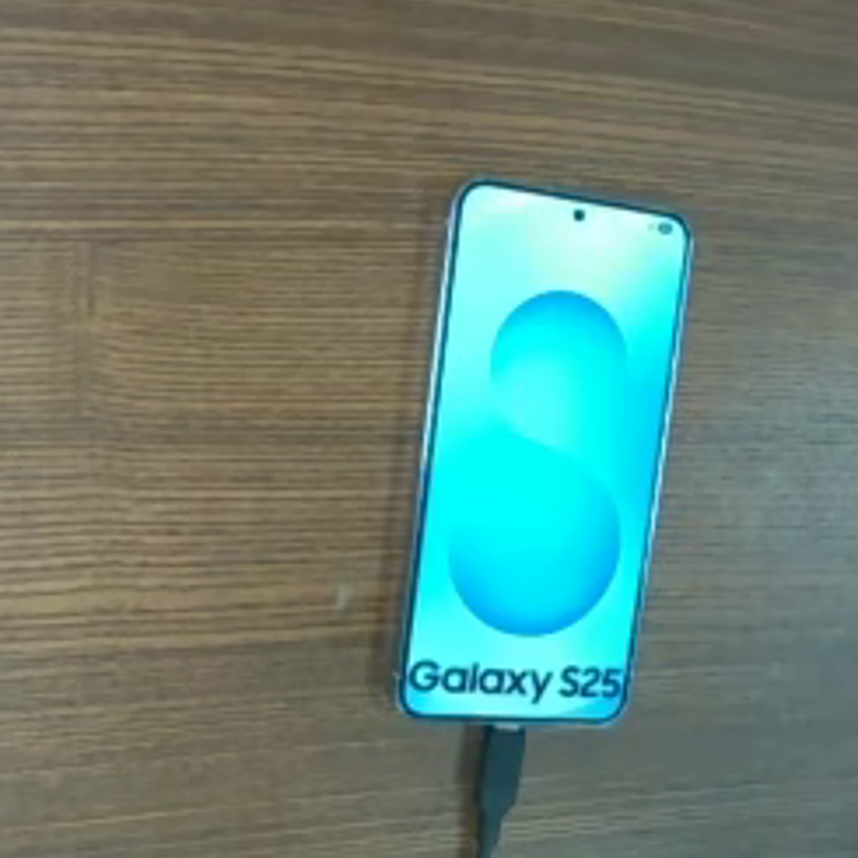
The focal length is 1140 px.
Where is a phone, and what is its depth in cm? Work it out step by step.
Pixel: (565, 264)
Opposite edges: (510, 721), (575, 196)
Size in the image = √((575 - 510)² + (721 - 196)²) = 529 px
True size ≈ 14.6 cm
Depth = focal length × true size / size in the image = 1140 × 14.6 / 529 = 31.5 cm
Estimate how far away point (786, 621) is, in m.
0.355
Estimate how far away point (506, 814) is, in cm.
33.4
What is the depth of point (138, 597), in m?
0.294
